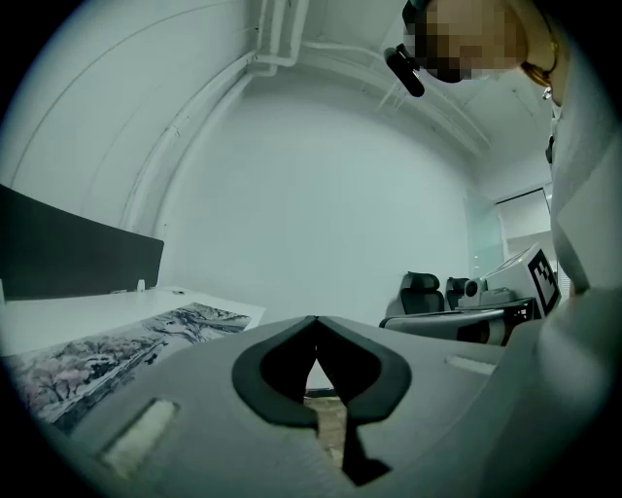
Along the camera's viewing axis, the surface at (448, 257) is 1.253 metres out.
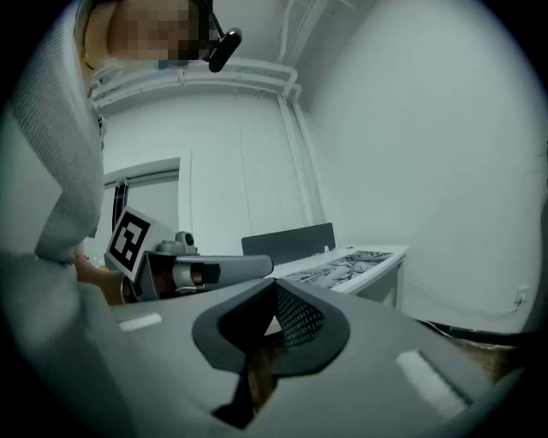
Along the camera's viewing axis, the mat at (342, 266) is 0.656 metres out.
